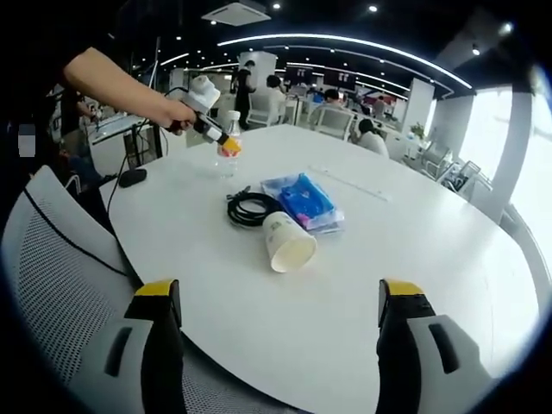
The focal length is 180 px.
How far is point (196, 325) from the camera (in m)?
0.179
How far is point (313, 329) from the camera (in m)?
0.198
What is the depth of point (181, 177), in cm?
46.8
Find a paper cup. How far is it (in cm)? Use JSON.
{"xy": [290, 245], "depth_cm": 24.9}
